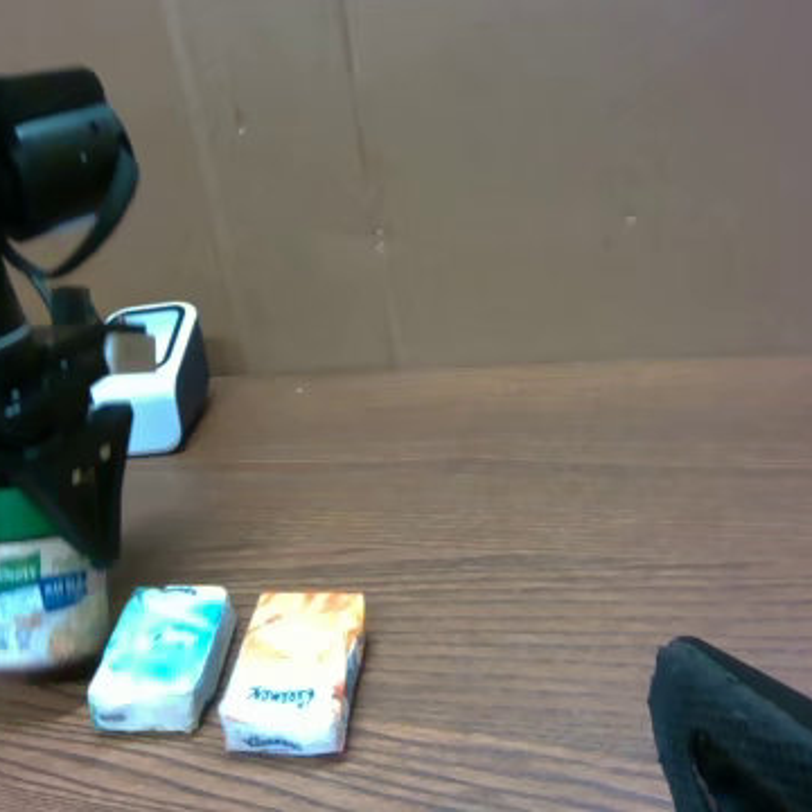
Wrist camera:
Measured sideways from the fingers, the position of the jar at <30, 592> is 12.6 cm left.
Moving straight along its axis, the tool tip reaches the level of the jar at <30, 592> after 19.4 cm.
